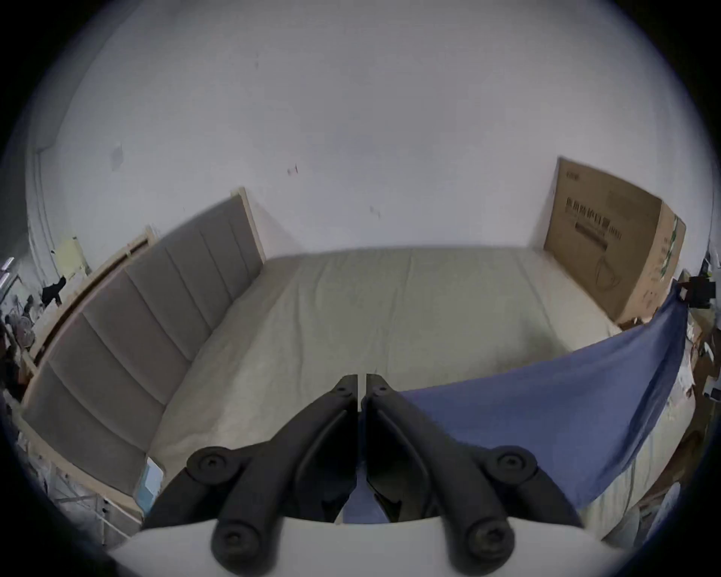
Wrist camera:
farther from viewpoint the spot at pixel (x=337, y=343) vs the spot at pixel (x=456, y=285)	spot at pixel (x=456, y=285)
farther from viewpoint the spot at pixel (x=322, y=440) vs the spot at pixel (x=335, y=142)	spot at pixel (x=335, y=142)
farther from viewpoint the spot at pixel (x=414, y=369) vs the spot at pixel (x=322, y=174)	spot at pixel (x=322, y=174)
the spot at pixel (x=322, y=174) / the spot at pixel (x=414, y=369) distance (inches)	31.2
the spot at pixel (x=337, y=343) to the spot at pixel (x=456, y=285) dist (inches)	17.6
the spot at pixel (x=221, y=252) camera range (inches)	27.4
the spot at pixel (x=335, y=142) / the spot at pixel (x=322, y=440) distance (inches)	36.0
